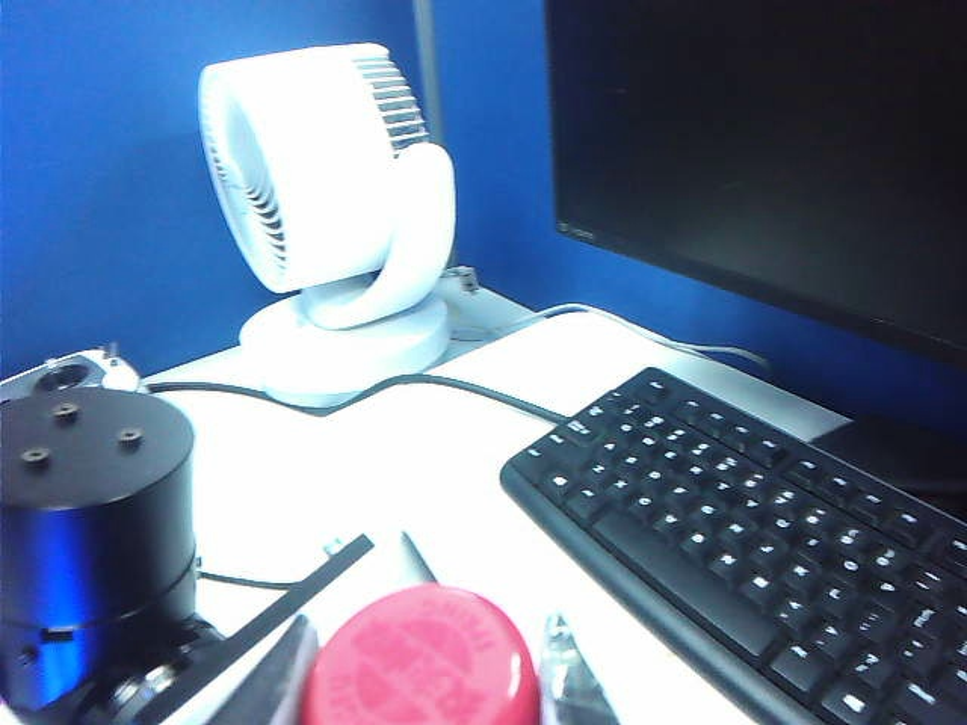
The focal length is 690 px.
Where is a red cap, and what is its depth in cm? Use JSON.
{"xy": [431, 656], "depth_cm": 8.5}
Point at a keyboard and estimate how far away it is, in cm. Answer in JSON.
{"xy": [804, 582], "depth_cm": 33.9}
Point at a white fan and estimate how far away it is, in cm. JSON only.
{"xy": [330, 177], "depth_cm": 53.9}
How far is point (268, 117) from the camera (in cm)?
51.9
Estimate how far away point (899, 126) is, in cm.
27.9
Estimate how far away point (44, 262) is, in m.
0.625
